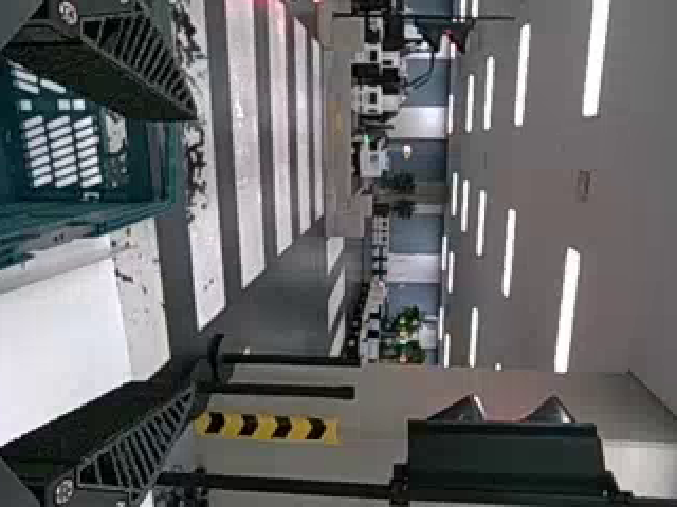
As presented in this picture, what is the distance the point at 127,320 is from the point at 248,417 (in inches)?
37.87

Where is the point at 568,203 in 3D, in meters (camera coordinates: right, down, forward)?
(2.151, -0.466, 4.159)

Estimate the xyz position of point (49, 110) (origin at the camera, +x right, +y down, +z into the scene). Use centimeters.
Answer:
(-26.9, -13.4, 44.2)

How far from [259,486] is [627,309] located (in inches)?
105.51

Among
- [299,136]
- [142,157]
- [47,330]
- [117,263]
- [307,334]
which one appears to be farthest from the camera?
[307,334]

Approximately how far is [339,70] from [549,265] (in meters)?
4.295

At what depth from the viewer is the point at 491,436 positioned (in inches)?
66.50

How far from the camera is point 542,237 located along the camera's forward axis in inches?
192.25

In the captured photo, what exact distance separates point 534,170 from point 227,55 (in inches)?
149.10

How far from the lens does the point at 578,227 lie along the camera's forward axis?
388.6cm

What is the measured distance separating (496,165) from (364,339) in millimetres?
4431

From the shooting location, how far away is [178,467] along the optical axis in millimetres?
2416

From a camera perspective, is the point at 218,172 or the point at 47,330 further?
the point at 218,172

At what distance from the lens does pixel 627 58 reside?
3078mm

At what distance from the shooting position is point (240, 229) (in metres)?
3.237

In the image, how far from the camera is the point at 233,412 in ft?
8.651

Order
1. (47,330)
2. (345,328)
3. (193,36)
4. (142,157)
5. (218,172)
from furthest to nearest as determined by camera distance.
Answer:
(345,328)
(218,172)
(193,36)
(47,330)
(142,157)

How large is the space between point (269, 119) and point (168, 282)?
2061 mm

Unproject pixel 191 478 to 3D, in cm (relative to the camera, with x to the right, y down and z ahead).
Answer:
(-54.9, 84.8, 175.3)

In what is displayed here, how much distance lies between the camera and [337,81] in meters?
6.891

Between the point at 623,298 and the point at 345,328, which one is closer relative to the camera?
the point at 623,298

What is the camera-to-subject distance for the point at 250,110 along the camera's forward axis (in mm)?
3402

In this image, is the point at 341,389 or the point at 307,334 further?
the point at 307,334
